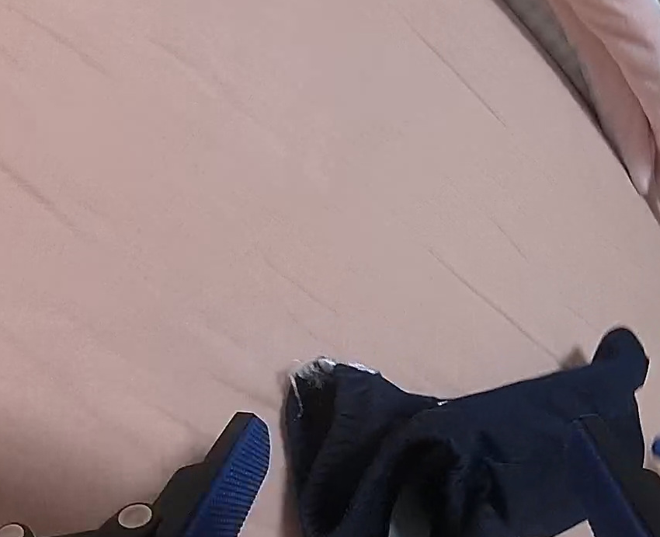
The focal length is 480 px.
[request] what is distance of the point at (113, 502) to the camera
No need to be exact.
[reply] Around 13 cm
[request] Which is the closer of the two, the point at (224, 313) or the point at (86, 366)?
[reply] The point at (86, 366)
[request] What depth would a depth sensor at the camera report for the point at (238, 266)? No need to be exact.
[reply] Around 19 cm
[request] How far is the point at (363, 77) from where the picture was taken? No need to be exact.
[reply] Around 30 cm
